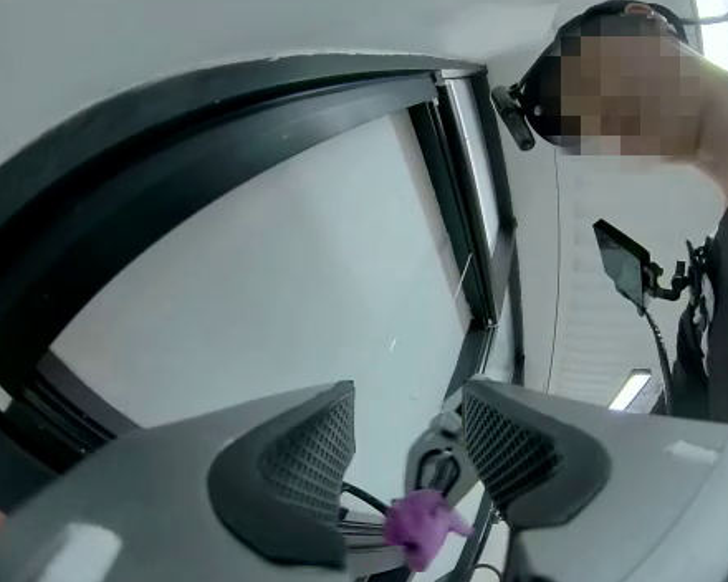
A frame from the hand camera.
### What distance separates the surface at (475, 63) from the surface at (409, 210)?
1: 0.811 m
2: 0.565 m
1

### Nearer to camera: the surface at (409, 210), or the surface at (252, 253)?
1: the surface at (409, 210)
2: the surface at (252, 253)
2

### Which is more close to camera, the surface at (384, 149) or the surface at (510, 238)?
1: the surface at (510, 238)
2: the surface at (384, 149)
2

### Depth comparison between the surface at (631, 353) and the surface at (368, 458): which is farther?
1: the surface at (368, 458)
2: the surface at (631, 353)
2

### Is the surface at (475, 63) less than 1.4 m out from the lens?
1: Yes
2: No
1

